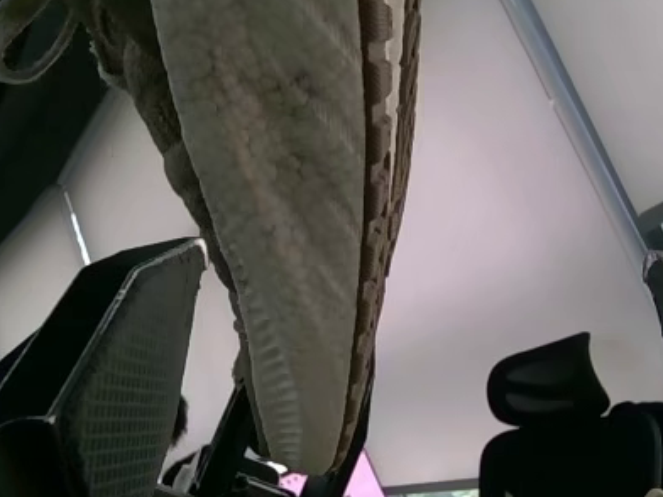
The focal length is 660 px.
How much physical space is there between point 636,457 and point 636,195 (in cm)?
42.5

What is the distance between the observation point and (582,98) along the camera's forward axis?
3.574 feet

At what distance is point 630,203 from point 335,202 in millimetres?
1081

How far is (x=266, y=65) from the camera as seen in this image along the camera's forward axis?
0.299ft

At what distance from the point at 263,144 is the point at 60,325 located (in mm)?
37

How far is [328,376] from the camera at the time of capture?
0.382ft

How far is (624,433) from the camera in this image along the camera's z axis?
2.907ft

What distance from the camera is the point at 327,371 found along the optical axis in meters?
0.116

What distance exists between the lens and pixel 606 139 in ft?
3.515

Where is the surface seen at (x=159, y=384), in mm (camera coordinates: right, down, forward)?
(-23, 18, 90)

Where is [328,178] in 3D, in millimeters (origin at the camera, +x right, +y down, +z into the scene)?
(0, -10, 99)

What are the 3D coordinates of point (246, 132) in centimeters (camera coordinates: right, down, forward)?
(-1.2, -1.6, 9.4)

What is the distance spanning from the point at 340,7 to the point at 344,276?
42 millimetres

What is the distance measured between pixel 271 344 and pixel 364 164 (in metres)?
0.035

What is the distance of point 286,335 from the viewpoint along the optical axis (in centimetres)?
11.0

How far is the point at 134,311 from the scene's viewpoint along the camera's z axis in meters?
0.081

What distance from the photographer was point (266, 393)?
12.1 cm

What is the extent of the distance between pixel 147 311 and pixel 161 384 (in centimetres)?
1.2
